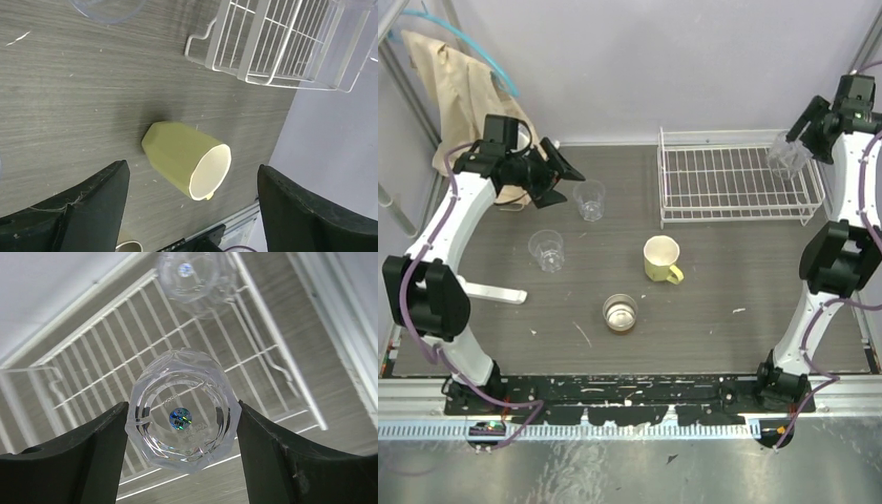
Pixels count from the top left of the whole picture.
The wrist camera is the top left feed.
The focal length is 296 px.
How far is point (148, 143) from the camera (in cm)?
41.5
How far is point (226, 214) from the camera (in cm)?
77.2
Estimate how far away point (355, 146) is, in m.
0.76
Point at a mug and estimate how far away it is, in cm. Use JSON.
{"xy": [185, 168], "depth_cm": 36.2}
